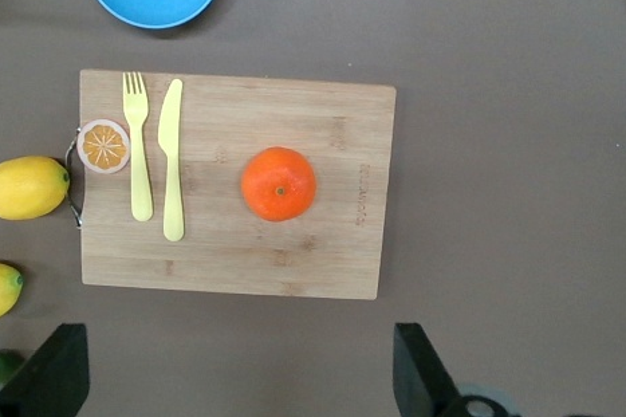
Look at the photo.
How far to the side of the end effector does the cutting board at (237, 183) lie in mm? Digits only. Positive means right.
-30
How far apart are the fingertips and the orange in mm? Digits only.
332
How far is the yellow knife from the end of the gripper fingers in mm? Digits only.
399
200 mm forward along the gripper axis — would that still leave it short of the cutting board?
yep
